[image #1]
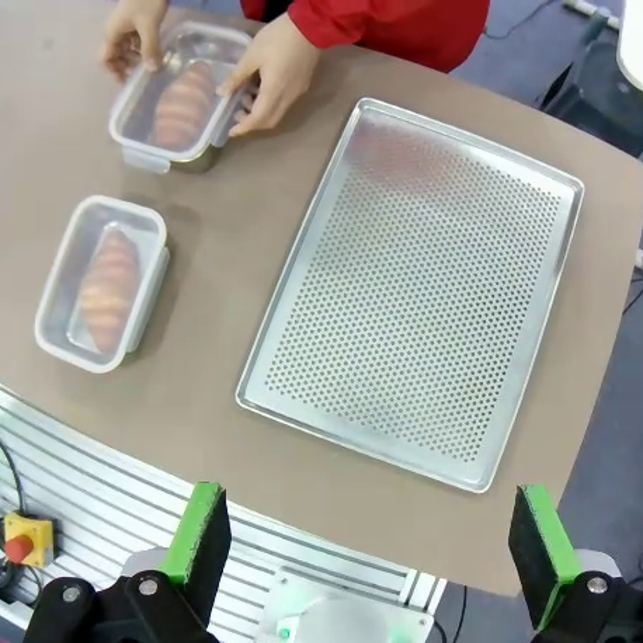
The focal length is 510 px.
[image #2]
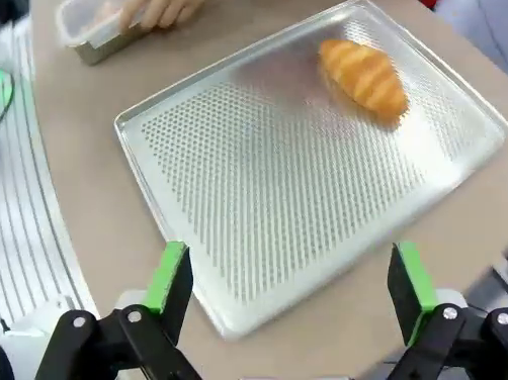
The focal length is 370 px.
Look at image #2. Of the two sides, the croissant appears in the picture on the right.
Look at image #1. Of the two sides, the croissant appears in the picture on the left.
